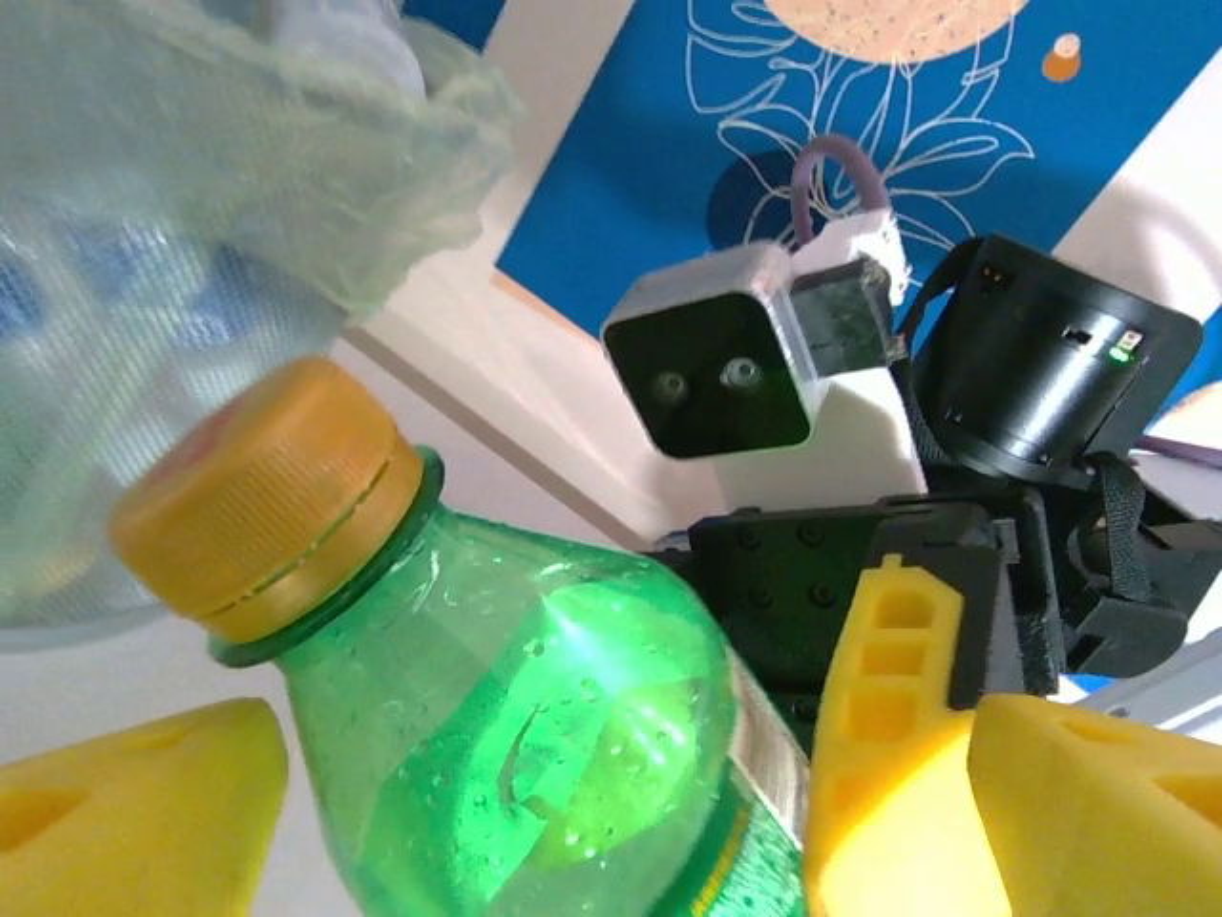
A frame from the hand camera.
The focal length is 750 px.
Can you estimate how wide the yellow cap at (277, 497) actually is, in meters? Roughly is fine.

0.03 m

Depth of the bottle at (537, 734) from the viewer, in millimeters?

85 mm

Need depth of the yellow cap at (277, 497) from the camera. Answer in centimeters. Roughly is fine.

7 cm

